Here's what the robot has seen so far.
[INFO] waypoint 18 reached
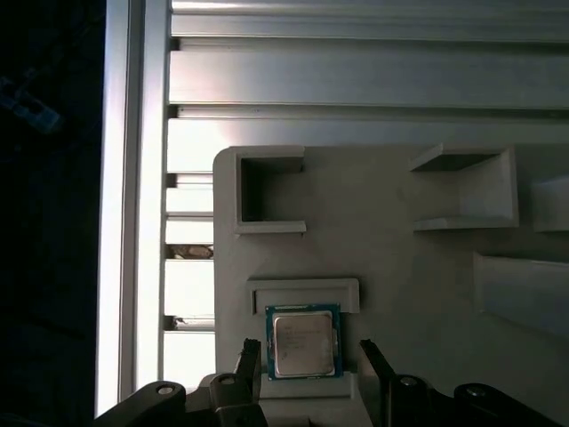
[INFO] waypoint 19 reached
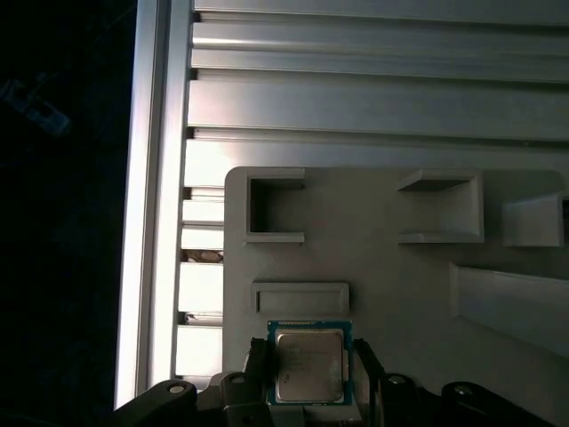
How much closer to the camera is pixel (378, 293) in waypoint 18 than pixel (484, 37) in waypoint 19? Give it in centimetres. 4.7
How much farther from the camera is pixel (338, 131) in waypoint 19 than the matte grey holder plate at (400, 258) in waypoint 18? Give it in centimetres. 4.1
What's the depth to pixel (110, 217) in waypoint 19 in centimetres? 105.4
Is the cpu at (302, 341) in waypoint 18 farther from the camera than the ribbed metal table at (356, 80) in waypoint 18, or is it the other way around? ribbed metal table
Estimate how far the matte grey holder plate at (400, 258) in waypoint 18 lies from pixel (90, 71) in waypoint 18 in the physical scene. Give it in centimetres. 116.2
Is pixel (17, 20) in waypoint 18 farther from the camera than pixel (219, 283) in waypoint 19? Yes.
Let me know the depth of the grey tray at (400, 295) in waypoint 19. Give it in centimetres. 21.7
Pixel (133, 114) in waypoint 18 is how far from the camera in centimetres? 20.1
